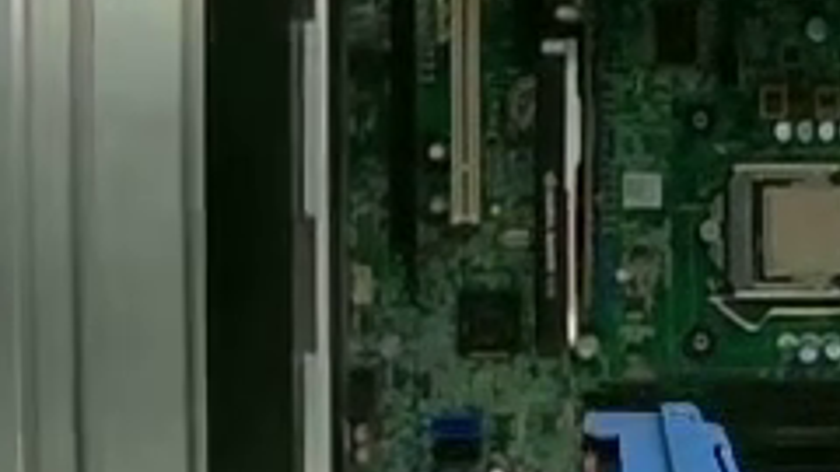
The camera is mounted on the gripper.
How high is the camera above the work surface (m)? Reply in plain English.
The camera is at 0.487 meters.
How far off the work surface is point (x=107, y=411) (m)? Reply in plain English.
It's 0.000 meters up.
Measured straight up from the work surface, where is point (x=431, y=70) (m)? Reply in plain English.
Its height is 0.021 meters.
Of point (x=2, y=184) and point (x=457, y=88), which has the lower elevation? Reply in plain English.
Point (x=2, y=184) is lower.
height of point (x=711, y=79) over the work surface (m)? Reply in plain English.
It's 0.019 meters up.
